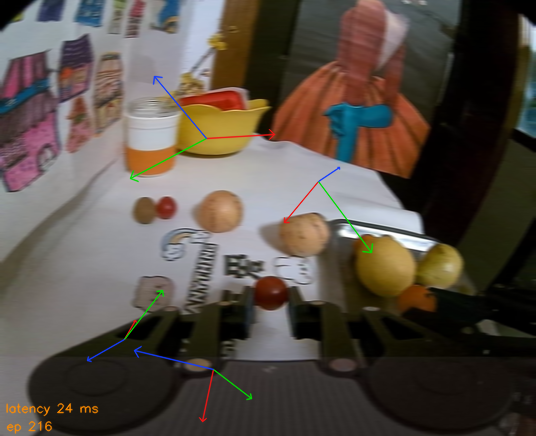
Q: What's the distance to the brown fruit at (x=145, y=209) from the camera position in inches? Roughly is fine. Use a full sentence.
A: The depth at the brown fruit at (x=145, y=209) is 9 in.
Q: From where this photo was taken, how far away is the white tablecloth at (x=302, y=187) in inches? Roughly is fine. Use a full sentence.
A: The camera sees the white tablecloth at (x=302, y=187) at a depth of 16 in.
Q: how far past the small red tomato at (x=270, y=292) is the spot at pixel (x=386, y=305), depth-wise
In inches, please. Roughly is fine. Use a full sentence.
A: Taking the small red tomato at (x=270, y=292) as the reference, the spot at pixel (x=386, y=305) is farther away by 3 in.
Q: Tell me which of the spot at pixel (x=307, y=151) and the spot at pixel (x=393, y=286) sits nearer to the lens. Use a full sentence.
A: Between the spot at pixel (x=307, y=151) and the spot at pixel (x=393, y=286), the one that comes first in depth is the spot at pixel (x=393, y=286).
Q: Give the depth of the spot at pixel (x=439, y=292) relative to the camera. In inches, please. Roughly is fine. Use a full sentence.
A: The spot at pixel (x=439, y=292) appears at a camera distance of 6 in.
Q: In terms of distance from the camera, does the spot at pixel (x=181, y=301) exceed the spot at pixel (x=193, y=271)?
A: No.
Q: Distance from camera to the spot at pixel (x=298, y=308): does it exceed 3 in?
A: Yes.
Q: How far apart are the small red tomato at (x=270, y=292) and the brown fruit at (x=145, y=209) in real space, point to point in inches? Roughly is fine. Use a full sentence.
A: The segment joining the small red tomato at (x=270, y=292) and the brown fruit at (x=145, y=209) has a length of 7 in.
